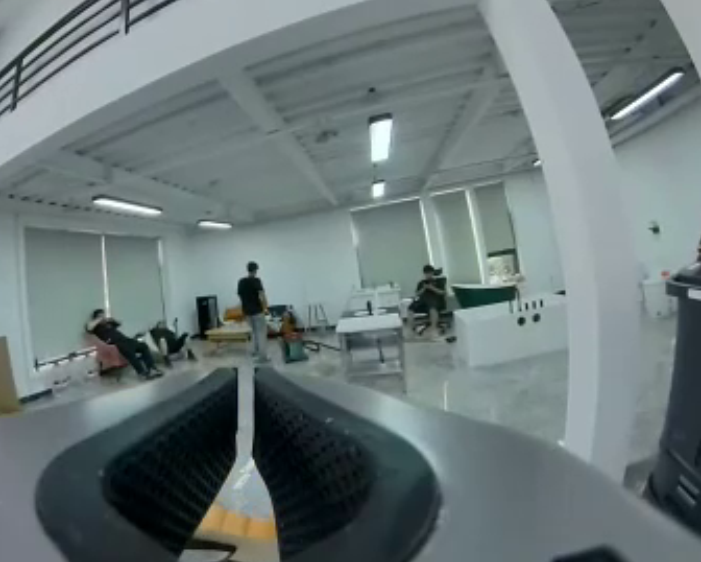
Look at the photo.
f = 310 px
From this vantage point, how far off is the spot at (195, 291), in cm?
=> Maybe 546.4 cm.
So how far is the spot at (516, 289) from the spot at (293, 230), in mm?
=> Roughly 4243 mm.
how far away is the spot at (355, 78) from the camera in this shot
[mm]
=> Estimated at 2155 mm.
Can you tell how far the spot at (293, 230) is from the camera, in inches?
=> Approximately 224.6 in.
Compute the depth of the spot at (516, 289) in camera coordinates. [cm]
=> The camera is 600.7 cm from the spot at (516, 289).
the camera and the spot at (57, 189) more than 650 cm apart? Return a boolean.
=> False
